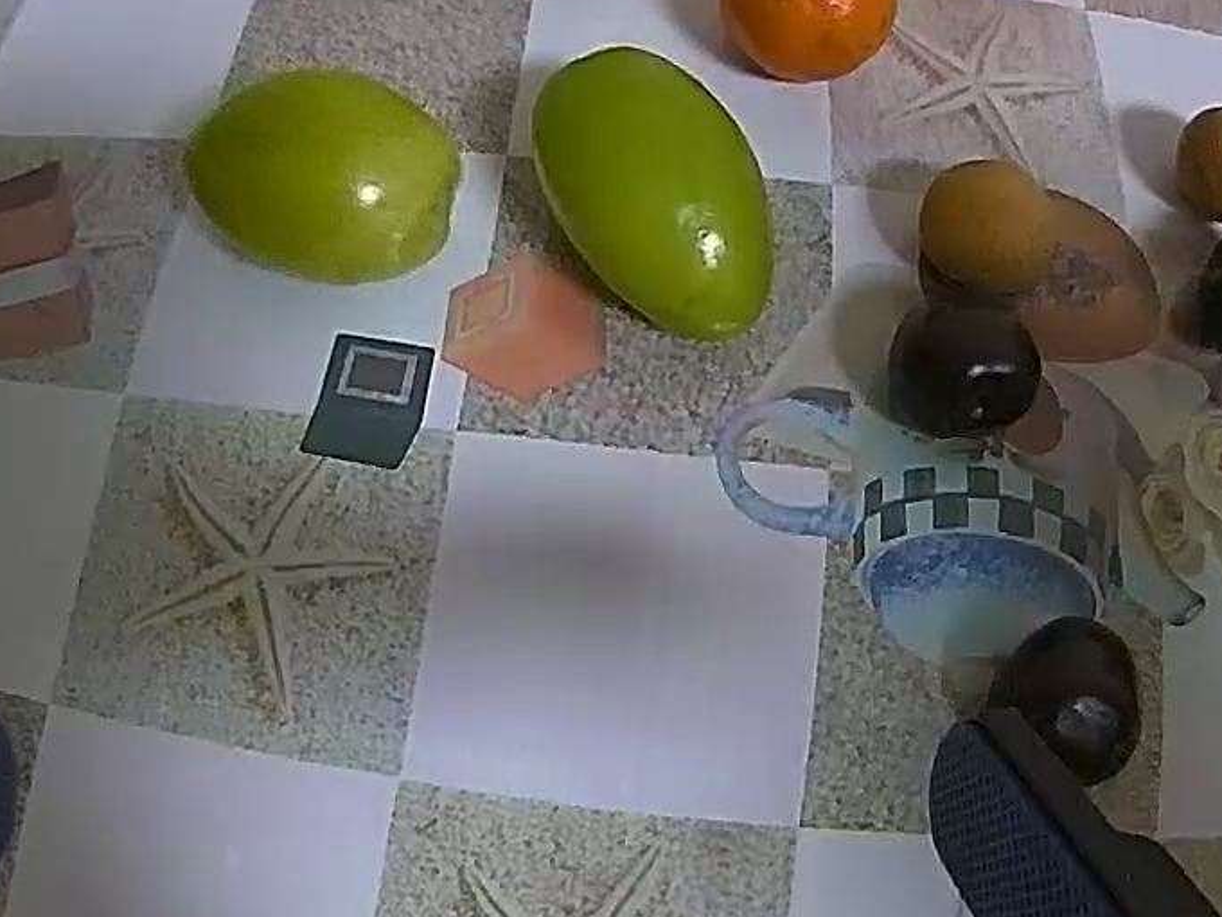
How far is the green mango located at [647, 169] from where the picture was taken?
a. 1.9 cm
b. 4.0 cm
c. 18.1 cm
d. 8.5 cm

c.

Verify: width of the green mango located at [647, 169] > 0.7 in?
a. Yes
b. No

a.

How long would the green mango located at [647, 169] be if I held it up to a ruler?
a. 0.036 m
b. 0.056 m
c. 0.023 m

b.

